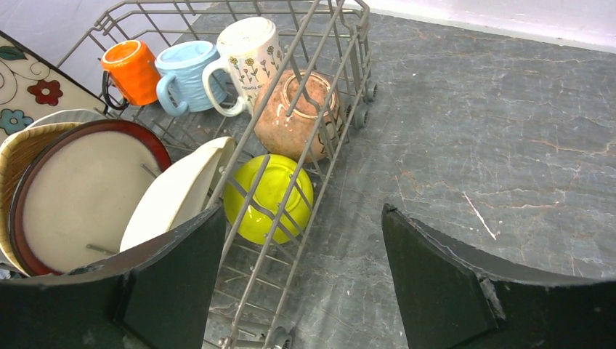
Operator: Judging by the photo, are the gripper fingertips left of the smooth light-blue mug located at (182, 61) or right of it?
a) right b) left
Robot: a) right
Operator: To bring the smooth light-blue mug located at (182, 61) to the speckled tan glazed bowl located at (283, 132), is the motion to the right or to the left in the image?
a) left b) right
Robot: b) right
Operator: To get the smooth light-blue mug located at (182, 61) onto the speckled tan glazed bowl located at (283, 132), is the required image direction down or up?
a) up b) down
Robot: b) down
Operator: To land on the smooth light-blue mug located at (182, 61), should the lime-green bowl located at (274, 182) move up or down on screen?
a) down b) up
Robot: b) up
